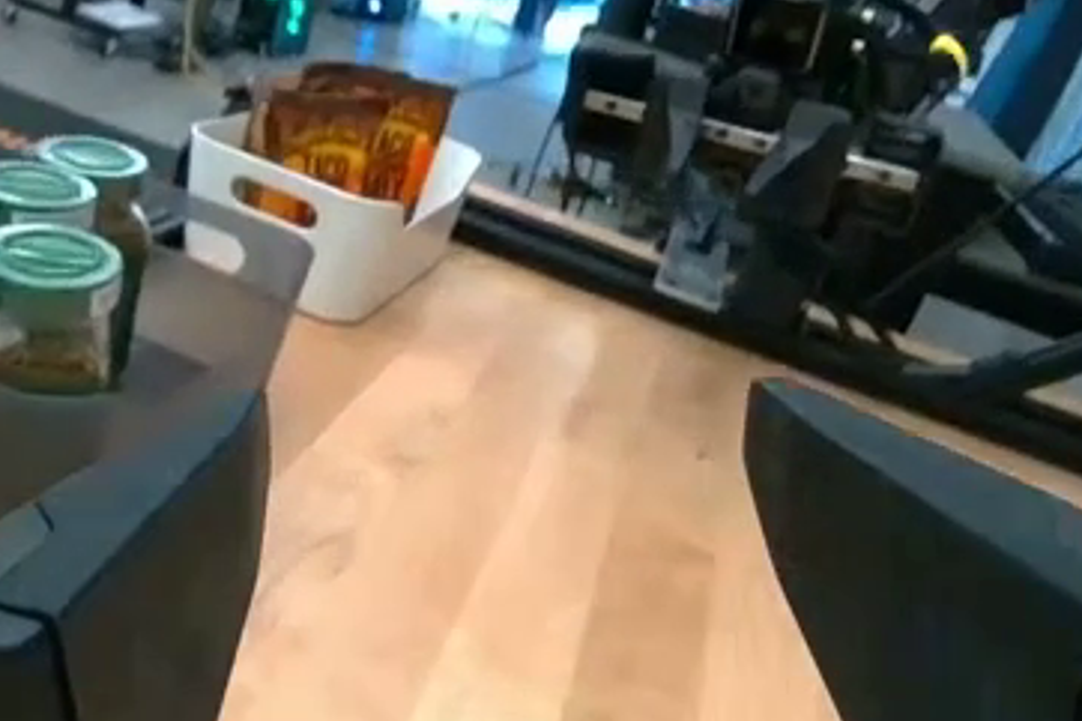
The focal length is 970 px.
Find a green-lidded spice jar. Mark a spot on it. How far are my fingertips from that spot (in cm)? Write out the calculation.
Where the fingertips would meet: pixel (501, 436), depth ≈ 11.0 cm
Green-lidded spice jar: pixel (49, 270), depth ≈ 29.7 cm
Forward = object depth - fingertip depth = 29.7 - 11.0 = 18.7 cm
Right of the fingertips ≈ -12.1 cm
Down from the fingertips ≈ -1.8 cm
Distance = √(forward² + right² + down²) = √(18.7² + (-12.1)² + (-1.8)²) = 22.3 cm
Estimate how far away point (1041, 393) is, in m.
0.726
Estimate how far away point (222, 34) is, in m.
4.808
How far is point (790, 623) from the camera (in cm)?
41.6
